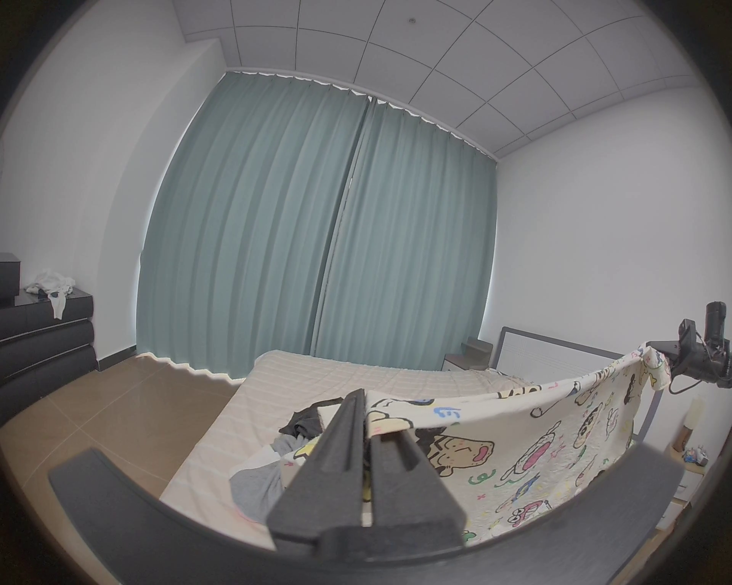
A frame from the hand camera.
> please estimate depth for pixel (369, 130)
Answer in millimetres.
1520 millimetres
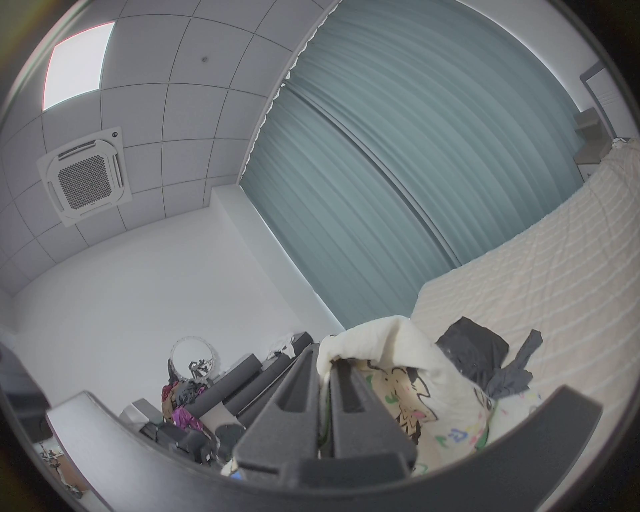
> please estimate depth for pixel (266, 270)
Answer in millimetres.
2075 millimetres
